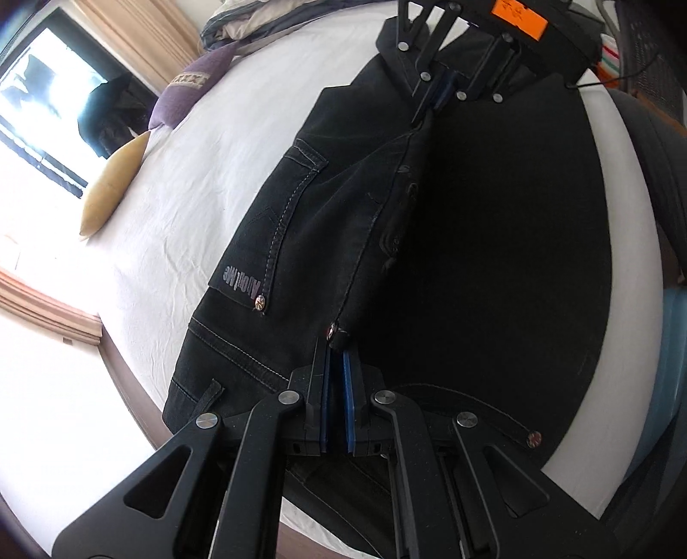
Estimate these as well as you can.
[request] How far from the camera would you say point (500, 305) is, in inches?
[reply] Approximately 4.8 inches
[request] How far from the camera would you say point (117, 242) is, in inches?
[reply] Approximately 19.5 inches
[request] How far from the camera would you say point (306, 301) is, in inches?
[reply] Approximately 4.8 inches
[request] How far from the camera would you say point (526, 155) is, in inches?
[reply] Approximately 5.6 inches
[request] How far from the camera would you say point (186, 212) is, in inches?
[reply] Approximately 14.2 inches
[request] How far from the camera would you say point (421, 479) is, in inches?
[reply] Approximately 1.7 inches
